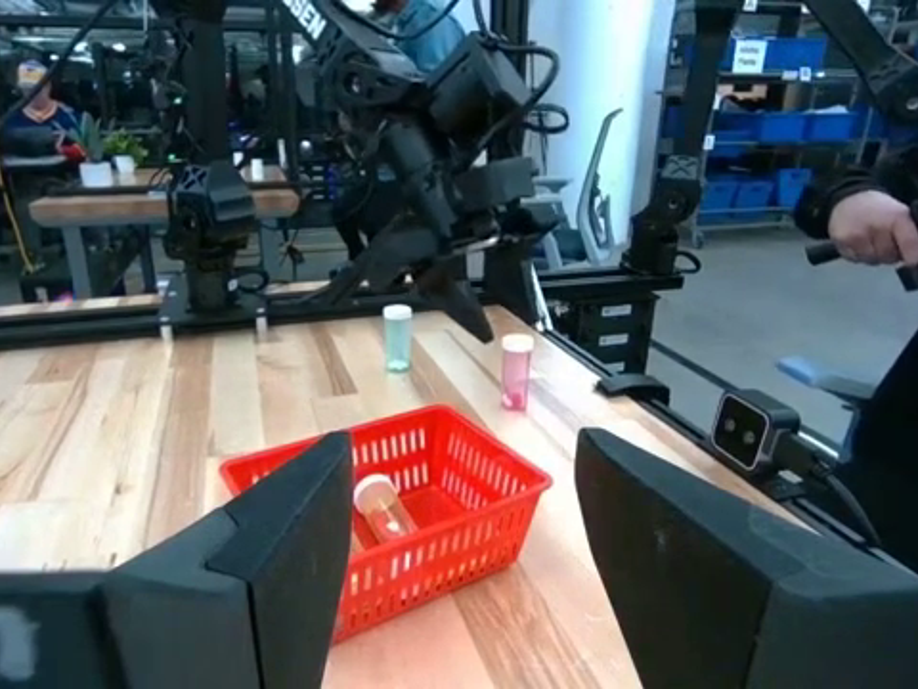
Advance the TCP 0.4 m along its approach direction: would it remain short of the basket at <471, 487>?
nope
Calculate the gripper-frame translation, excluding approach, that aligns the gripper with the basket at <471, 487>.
0.025 m to the right and 0.157 m down.
